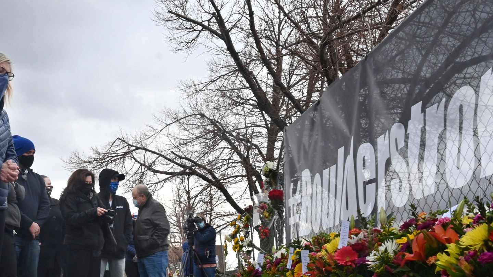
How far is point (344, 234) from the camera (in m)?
3.908
